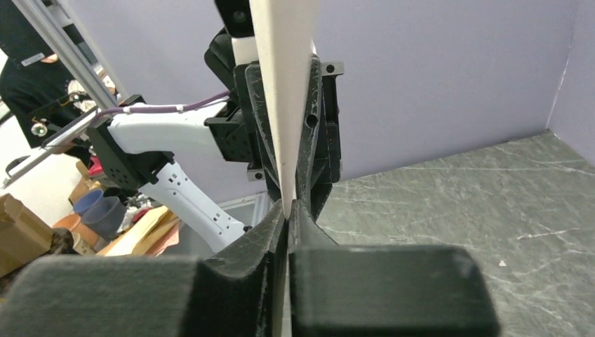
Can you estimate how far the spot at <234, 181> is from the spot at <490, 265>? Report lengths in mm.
about 661 mm
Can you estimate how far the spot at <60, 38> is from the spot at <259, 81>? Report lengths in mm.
about 661 mm
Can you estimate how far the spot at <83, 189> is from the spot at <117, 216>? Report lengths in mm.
about 840 mm
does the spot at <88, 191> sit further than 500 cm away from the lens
nope
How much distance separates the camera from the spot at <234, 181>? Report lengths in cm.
about 89.8 cm
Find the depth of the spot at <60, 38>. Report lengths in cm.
about 62.6 cm
